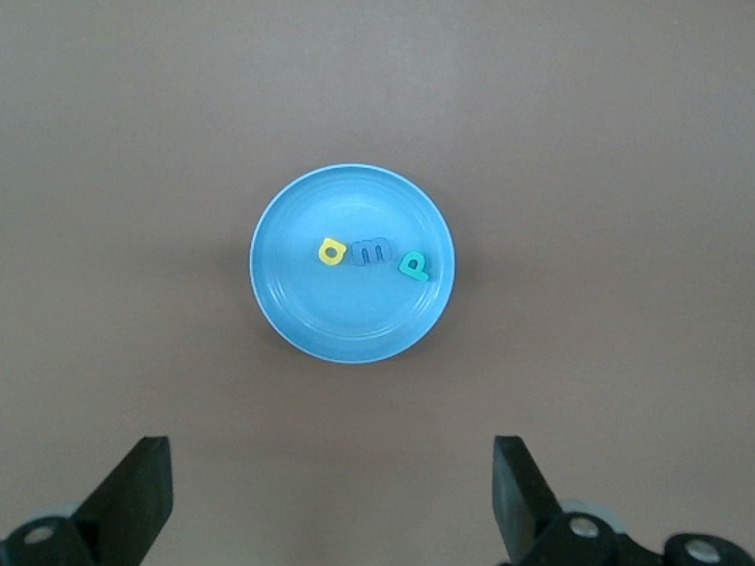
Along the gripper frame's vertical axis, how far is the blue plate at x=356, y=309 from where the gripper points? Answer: 1.6 inches down.
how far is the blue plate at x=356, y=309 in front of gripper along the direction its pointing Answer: About 15.2 inches.
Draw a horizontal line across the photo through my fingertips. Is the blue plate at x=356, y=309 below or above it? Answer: Above.
